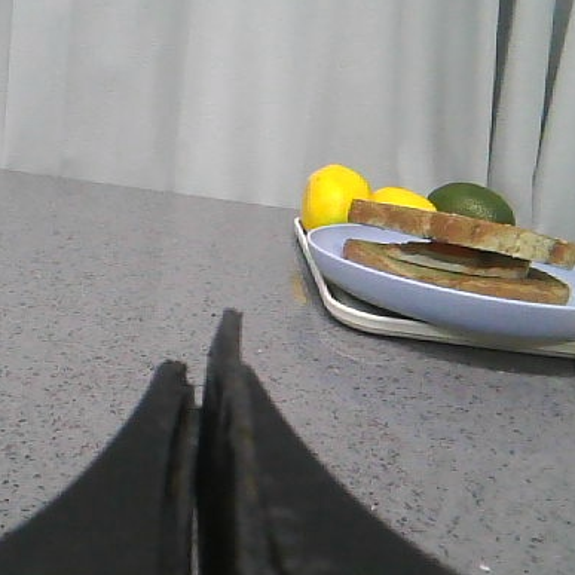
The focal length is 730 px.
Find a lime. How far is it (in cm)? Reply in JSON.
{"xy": [467, 199], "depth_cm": 65.9}
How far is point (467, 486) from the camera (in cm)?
31.4
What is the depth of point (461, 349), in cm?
46.4
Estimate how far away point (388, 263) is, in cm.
51.0
